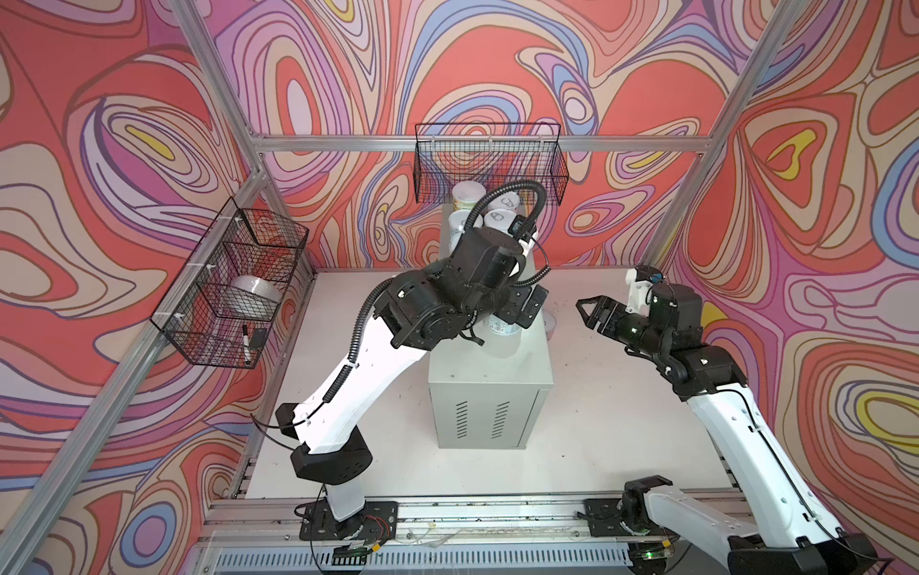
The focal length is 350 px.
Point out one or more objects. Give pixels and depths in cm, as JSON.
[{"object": "can right row back", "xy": [550, 320], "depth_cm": 102.5}]
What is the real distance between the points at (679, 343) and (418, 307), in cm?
41.1
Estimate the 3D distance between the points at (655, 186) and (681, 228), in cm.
16.0
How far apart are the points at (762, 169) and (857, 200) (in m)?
0.227
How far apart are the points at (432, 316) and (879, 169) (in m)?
0.770
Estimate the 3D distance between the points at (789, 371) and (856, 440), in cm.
15.4
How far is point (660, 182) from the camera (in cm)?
104.0
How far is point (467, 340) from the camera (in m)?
0.458
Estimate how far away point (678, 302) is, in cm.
51.0
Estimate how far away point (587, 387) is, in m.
0.956
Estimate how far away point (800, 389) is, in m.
0.698
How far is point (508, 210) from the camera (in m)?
0.780
